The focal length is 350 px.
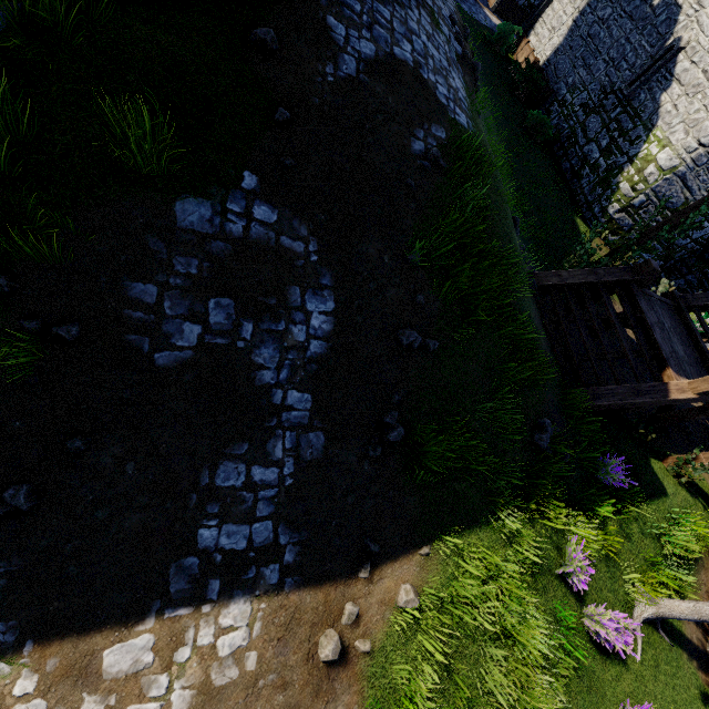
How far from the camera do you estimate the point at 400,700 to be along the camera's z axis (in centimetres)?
450

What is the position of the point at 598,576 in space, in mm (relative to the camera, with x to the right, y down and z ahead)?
(4490, 4082, 6516)

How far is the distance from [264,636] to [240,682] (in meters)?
0.43

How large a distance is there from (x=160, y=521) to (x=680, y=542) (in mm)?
9565

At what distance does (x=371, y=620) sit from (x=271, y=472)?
93.4 inches

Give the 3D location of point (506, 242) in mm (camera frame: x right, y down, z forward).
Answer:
(2946, -2174, 6855)

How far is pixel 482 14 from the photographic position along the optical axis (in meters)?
22.9

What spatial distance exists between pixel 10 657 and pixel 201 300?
12.0 feet

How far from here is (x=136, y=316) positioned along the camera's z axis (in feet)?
12.6

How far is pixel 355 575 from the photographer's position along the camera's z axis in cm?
466

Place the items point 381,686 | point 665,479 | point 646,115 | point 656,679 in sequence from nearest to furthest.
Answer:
point 381,686, point 656,679, point 665,479, point 646,115

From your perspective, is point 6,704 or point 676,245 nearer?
point 6,704

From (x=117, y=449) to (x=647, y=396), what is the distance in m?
9.31

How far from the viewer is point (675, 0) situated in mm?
15000

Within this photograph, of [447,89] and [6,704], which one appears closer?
[6,704]

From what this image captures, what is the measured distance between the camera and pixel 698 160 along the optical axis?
13773 millimetres

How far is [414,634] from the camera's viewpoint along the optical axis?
184 inches

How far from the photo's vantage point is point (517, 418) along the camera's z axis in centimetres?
572

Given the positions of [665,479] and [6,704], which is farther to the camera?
[665,479]

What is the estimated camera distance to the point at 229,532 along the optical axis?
4.05 metres

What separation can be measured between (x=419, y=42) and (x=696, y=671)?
13.4 meters

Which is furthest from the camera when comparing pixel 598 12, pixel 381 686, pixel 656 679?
pixel 598 12

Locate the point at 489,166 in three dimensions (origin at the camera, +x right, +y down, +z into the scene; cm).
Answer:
(268, -373, 705)
